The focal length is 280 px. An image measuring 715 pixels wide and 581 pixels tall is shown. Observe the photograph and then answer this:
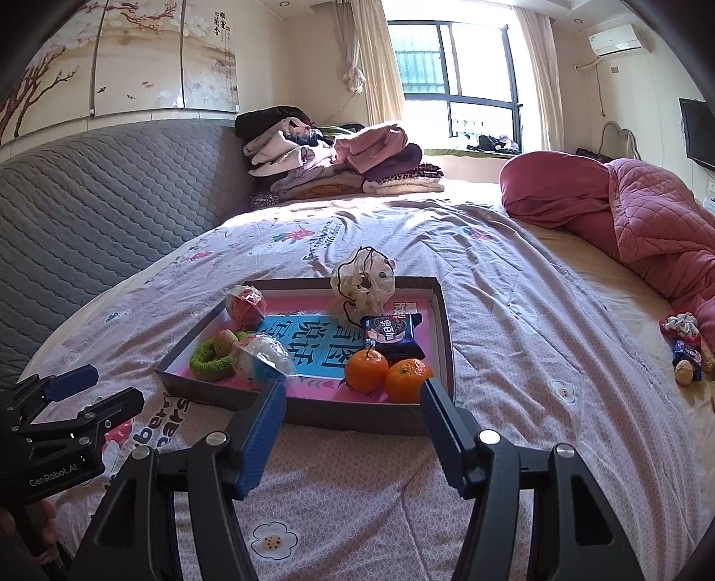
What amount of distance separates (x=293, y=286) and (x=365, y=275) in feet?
0.427

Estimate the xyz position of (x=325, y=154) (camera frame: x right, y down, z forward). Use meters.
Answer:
(-0.158, -0.833, 1.272)

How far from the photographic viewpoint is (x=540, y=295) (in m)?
0.342

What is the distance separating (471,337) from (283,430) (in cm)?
22.0

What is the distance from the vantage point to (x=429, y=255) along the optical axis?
0.495 m

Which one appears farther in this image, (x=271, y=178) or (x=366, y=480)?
(x=271, y=178)

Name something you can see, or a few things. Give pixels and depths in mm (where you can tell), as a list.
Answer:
- cream scrunchie (362, 284): 340 mm
- green ring (208, 355)
- shallow cardboard tray (339, 416): 201 mm
- grey padded headboard (111, 188)
- red quilt (625, 210)
- blue snack packet (391, 336): 266 mm

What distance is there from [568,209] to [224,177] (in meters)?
1.410

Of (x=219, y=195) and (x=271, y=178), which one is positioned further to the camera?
(x=271, y=178)

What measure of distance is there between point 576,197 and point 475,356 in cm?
66.2

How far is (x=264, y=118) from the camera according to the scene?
1176mm

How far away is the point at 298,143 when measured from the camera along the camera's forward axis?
4.029ft

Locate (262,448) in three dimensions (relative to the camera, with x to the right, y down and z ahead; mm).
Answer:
(-31, 46, 81)

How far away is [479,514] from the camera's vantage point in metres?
0.045

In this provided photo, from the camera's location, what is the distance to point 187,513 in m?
0.138

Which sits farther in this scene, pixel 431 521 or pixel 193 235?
pixel 193 235

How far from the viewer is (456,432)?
0.253 ft

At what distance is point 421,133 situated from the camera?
2728mm
